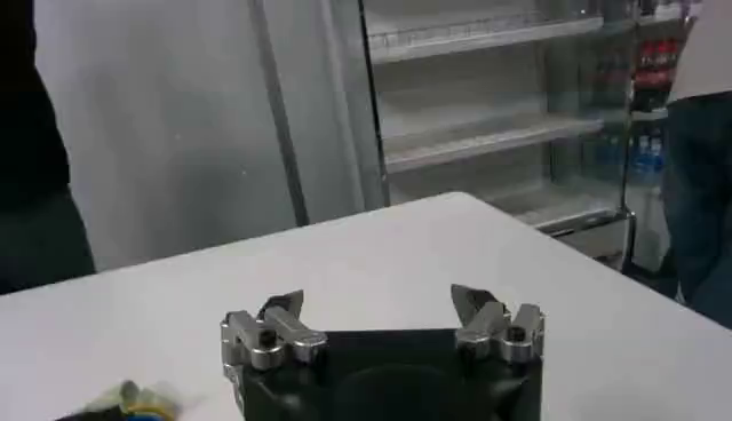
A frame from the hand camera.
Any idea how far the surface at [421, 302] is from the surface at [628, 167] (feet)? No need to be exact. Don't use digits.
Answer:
five feet
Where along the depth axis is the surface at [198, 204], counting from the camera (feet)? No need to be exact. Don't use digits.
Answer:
six feet
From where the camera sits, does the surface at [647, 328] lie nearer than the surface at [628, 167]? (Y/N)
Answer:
Y
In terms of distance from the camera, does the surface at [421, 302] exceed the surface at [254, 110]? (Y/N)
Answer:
N
